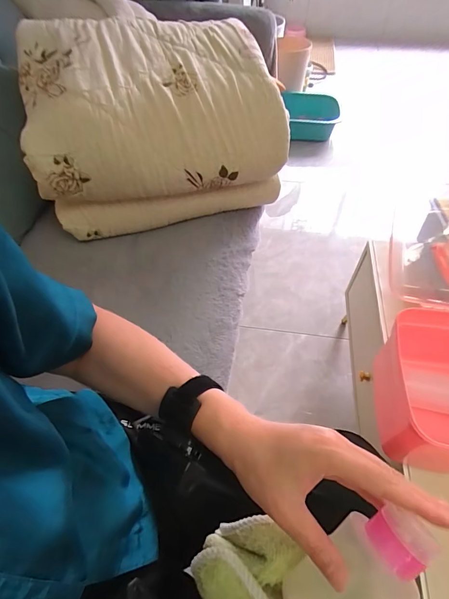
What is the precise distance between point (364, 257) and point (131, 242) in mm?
564

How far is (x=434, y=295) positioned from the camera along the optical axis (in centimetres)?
58.8

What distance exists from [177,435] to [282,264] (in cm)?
99.9

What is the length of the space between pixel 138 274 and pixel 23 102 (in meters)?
0.41

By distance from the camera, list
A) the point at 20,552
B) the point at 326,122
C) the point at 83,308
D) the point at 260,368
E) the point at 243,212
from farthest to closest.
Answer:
1. the point at 326,122
2. the point at 260,368
3. the point at 243,212
4. the point at 83,308
5. the point at 20,552

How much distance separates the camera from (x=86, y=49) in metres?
0.67

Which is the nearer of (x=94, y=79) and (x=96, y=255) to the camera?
(x=94, y=79)

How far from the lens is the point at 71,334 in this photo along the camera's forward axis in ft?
1.03

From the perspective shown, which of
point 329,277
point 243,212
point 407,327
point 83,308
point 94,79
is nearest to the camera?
point 83,308

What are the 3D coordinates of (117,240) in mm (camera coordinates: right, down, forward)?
(-247, -137, 788)

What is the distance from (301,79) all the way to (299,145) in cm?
49.4

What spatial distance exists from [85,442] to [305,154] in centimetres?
179.7

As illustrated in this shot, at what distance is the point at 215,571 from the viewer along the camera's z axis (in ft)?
0.93

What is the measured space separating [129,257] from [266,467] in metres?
0.60

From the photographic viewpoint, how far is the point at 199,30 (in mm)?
748

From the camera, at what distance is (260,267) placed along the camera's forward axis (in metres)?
1.26

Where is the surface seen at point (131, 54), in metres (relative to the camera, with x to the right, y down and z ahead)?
(-0.186, -0.490, 0.681)

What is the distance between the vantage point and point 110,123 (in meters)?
0.61

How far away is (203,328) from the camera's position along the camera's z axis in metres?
0.65

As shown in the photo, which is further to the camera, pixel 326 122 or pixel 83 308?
pixel 326 122

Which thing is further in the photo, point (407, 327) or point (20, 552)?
point (407, 327)

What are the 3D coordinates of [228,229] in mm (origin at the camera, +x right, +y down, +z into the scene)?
(9, -166, 813)

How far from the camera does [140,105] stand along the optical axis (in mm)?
634
